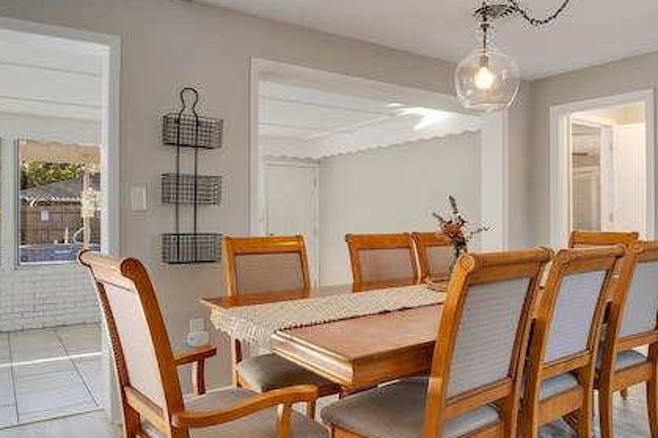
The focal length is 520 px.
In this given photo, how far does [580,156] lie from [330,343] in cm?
591

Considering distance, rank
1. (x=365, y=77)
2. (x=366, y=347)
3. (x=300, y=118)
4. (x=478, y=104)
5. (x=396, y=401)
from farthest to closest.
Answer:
(x=300, y=118) → (x=365, y=77) → (x=478, y=104) → (x=396, y=401) → (x=366, y=347)

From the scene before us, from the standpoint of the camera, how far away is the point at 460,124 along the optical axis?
551 cm

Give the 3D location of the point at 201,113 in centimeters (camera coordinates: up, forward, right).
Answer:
(65, 322, -79)

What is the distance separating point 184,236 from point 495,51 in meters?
2.02

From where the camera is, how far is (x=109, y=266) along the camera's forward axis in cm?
138

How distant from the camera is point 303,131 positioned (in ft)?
23.4

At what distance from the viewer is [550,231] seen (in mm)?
4806

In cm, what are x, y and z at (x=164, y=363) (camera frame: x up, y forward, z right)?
(-37, 135, -42)

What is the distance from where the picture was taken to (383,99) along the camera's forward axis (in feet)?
14.0

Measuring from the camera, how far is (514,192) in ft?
16.0

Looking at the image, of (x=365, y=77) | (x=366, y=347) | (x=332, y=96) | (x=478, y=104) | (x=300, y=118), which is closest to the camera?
(x=366, y=347)

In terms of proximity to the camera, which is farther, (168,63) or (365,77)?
(365,77)

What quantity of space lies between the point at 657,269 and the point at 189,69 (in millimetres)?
2750

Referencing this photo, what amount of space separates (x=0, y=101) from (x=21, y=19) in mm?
2751

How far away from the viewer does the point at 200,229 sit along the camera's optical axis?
10.5 feet

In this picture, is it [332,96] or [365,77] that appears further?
[332,96]

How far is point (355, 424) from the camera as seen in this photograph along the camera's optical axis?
1705 mm

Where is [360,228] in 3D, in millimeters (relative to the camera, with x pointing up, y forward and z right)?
(-130, 7205, 447)

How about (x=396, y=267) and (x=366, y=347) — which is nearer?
(x=366, y=347)

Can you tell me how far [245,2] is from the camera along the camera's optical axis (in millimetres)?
3190

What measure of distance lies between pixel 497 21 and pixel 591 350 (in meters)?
2.28

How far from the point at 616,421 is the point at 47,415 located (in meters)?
3.24
